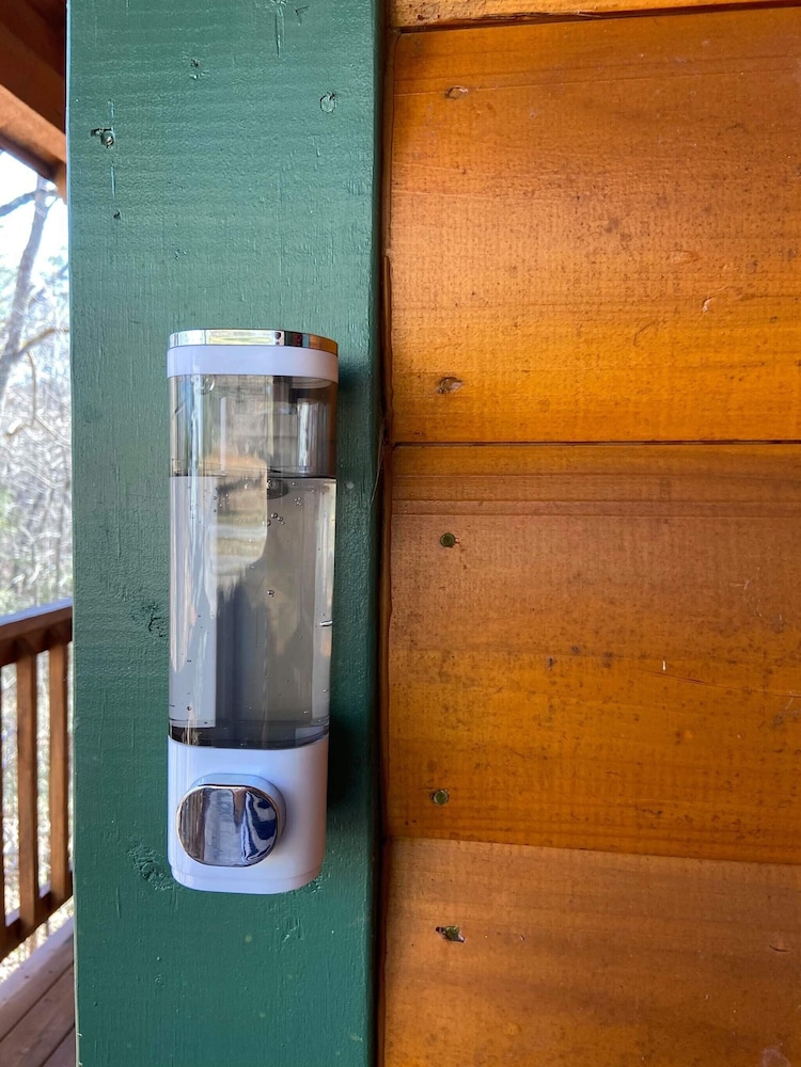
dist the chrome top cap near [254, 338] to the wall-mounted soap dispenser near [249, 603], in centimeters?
9.7 centimeters
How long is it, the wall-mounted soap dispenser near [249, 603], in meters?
0.208 meters
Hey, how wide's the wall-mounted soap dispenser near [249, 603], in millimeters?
59 millimeters
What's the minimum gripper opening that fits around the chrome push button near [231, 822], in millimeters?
39 millimeters
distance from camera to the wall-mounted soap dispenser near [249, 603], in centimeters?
34.3 centimeters
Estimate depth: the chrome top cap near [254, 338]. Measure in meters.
0.331 meters
